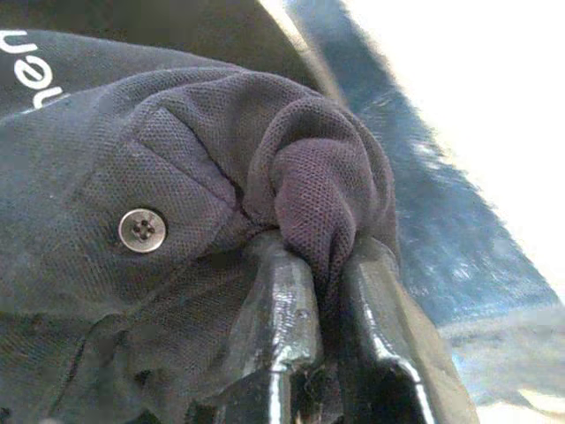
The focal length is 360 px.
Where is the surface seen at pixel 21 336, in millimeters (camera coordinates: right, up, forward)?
(-68, -33, 92)

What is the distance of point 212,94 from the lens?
0.300ft

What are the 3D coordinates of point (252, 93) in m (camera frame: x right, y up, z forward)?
(-0.009, 0.032, 0.096)

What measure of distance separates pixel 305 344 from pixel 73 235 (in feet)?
0.179

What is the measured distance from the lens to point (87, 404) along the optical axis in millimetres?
106

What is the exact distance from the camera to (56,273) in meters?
0.079

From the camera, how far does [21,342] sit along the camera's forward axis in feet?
0.303

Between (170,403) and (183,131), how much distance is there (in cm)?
7.8

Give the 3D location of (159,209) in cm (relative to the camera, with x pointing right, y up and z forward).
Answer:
(-2.9, 0.0, 8.3)

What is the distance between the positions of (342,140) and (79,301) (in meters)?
0.076

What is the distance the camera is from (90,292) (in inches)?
3.34

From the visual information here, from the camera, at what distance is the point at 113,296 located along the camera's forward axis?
0.087 m

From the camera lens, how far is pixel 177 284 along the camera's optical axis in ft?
0.304

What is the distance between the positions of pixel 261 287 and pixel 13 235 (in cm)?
6.1

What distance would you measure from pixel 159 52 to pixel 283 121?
0.062 m

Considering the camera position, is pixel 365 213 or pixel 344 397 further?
pixel 365 213

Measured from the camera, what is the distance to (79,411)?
10.8 centimetres

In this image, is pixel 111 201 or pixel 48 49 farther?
pixel 48 49

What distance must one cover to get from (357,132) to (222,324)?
0.062 m

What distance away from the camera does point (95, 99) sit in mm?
95

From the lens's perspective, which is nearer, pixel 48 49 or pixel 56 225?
pixel 56 225
